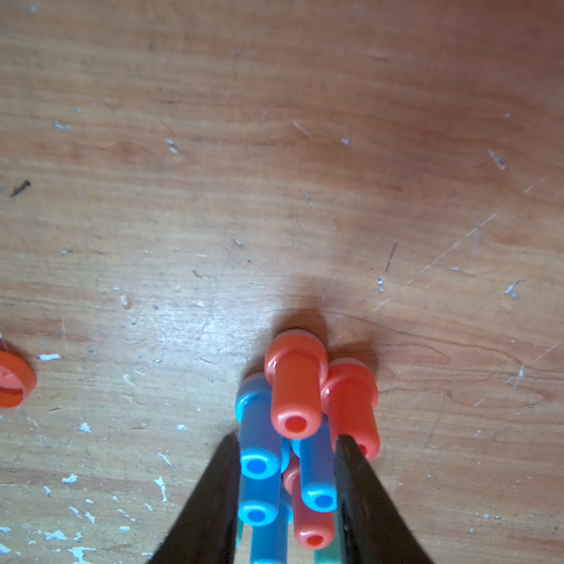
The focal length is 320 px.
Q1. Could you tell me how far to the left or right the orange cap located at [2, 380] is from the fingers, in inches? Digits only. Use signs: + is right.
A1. -5

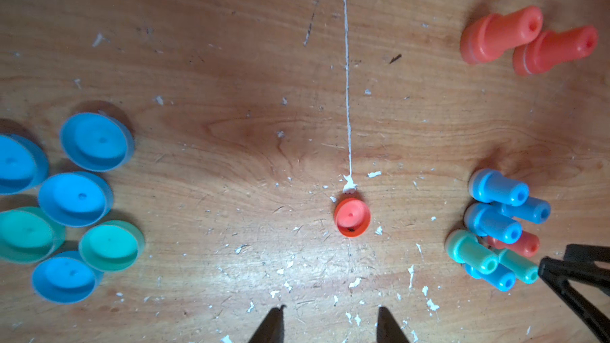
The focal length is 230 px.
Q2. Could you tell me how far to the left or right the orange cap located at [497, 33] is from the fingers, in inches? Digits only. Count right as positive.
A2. 4

